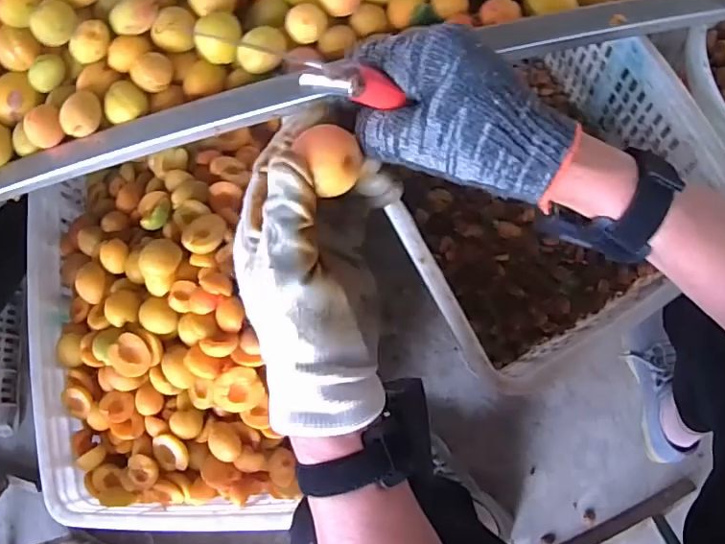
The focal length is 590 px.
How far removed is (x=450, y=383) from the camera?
0.810m

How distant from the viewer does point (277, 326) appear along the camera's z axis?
0.285m

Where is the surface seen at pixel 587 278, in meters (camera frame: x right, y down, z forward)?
(0.287, 0.013, 0.715)

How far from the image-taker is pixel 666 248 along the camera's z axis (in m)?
0.271

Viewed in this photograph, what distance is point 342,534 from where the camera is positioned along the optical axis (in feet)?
1.005

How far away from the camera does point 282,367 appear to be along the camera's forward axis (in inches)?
11.49

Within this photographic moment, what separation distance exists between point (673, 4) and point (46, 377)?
73.8 centimetres

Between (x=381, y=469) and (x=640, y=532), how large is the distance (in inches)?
23.53

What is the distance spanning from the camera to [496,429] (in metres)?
0.785

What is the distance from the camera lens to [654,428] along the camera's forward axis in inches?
26.97

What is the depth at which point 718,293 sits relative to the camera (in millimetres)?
272

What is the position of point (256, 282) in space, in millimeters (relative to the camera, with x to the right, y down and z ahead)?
(-52, 5, 285)

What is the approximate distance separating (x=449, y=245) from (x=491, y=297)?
8.9 cm

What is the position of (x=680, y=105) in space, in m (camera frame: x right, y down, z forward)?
(0.351, -0.172, 0.559)

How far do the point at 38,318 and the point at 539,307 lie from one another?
2.002 feet

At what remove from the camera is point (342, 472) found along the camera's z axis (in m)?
0.304
